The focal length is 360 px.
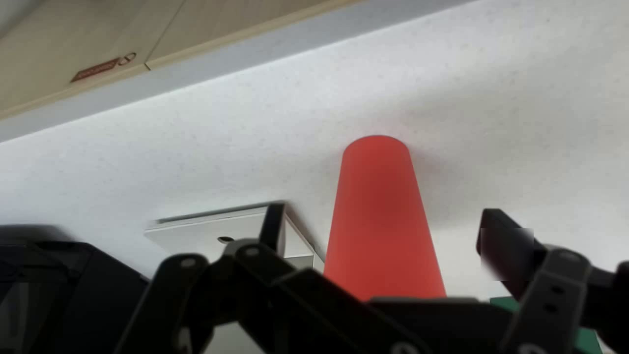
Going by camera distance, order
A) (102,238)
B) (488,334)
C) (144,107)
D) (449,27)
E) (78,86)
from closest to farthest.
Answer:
1. (488,334)
2. (449,27)
3. (144,107)
4. (78,86)
5. (102,238)

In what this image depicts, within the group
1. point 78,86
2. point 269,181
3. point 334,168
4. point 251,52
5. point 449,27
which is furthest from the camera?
point 78,86

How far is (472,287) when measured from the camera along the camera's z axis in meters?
0.523

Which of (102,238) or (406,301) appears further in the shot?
(102,238)

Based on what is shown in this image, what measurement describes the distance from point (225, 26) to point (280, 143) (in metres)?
0.137

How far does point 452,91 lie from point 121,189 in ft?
1.124

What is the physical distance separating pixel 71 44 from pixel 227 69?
1.259 feet

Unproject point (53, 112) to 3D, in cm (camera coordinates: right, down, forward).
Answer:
(-24.1, -6.1, 33.1)

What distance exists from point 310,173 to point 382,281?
16.8 centimetres

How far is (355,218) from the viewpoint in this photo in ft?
0.757

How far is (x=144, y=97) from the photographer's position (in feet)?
0.951

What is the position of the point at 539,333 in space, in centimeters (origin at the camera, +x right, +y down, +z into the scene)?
(4.5, 3.2, 7.4)

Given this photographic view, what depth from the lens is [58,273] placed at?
18.70 inches

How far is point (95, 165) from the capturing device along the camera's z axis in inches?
14.15

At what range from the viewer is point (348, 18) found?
0.245 m

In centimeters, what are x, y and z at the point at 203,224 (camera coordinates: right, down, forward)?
(-12.3, 5.0, 39.2)

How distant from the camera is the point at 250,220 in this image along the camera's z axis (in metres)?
0.379

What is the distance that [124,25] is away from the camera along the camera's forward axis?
476mm

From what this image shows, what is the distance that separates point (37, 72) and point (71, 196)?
202mm

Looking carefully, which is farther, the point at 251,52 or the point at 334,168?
the point at 334,168

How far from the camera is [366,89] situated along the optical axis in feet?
0.862

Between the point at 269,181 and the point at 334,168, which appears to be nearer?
the point at 334,168

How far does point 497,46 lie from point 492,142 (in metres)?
0.090
